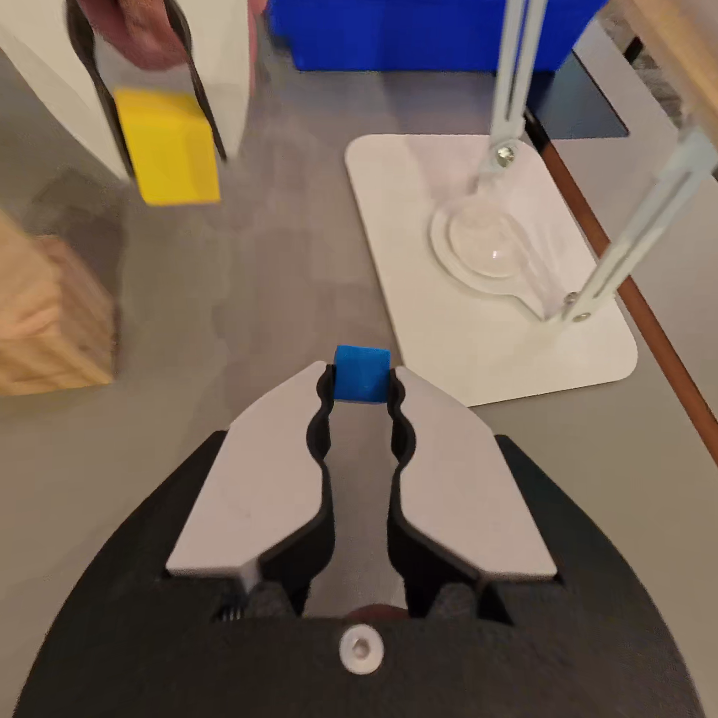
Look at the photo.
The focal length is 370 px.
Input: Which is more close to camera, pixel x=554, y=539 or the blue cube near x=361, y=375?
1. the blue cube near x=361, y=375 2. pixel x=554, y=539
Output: 2.
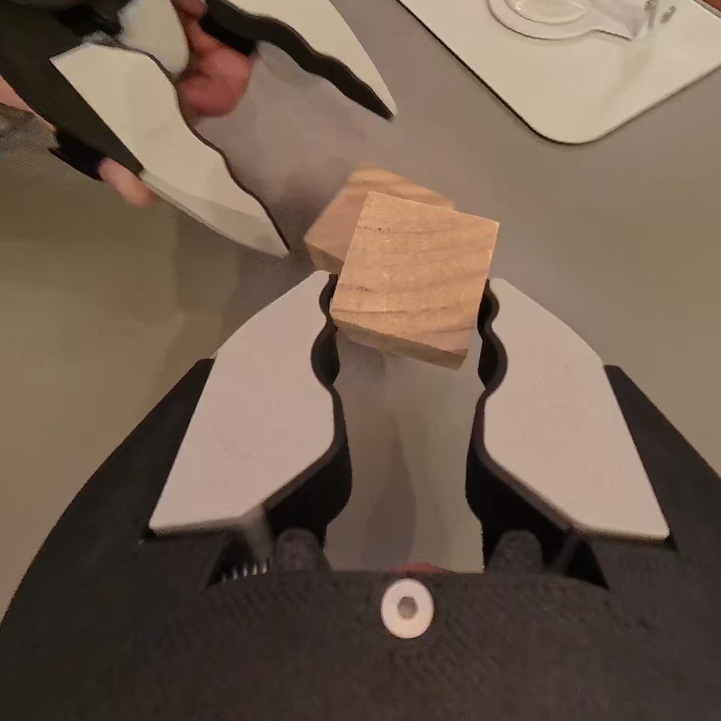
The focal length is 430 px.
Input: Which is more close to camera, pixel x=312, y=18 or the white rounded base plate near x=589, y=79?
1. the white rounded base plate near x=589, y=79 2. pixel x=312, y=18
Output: 2.
